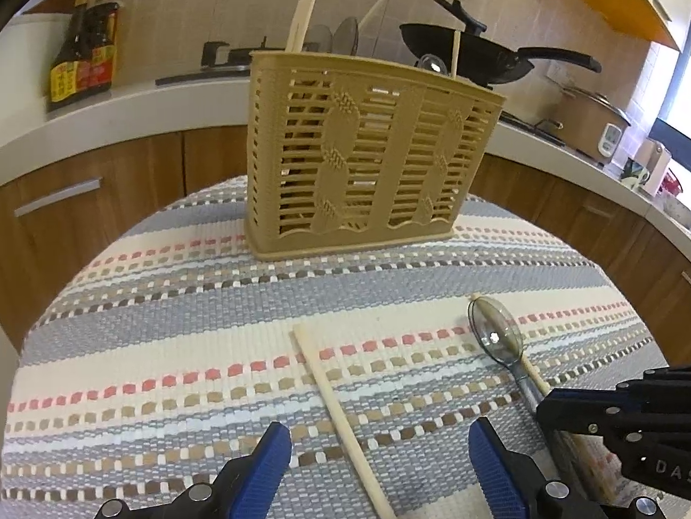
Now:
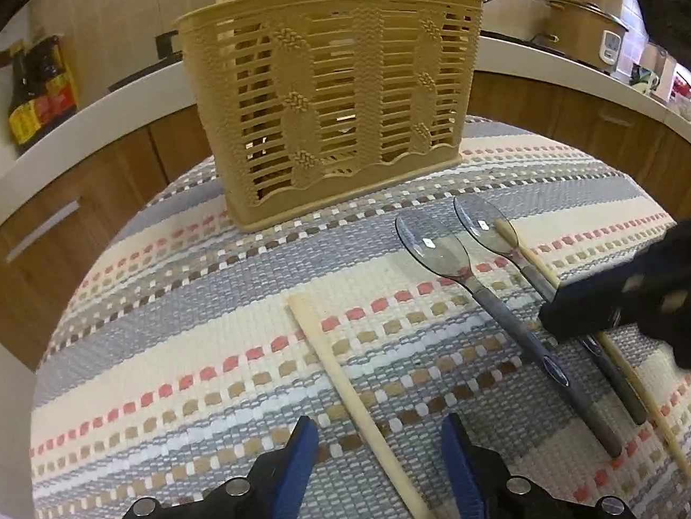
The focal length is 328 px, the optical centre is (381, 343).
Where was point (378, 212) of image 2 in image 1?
[377, 268]
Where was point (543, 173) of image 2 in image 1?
[521, 256]
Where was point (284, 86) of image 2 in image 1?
[328, 142]
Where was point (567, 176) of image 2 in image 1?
[542, 262]
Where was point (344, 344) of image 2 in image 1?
[337, 373]
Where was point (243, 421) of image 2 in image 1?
[241, 421]
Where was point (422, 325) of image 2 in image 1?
[402, 368]
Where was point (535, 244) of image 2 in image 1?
[504, 317]
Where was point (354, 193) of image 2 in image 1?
[359, 247]
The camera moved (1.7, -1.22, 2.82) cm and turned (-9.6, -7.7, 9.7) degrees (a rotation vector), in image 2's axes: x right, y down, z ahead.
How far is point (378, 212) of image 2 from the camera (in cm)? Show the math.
Match in image 1: (377, 268)
Lens distortion: too large to triangulate
Depth ≈ 19.8 cm
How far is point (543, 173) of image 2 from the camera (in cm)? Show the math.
Match in image 1: (521, 256)
Lens distortion: too large to triangulate
Depth ≈ 23.9 cm
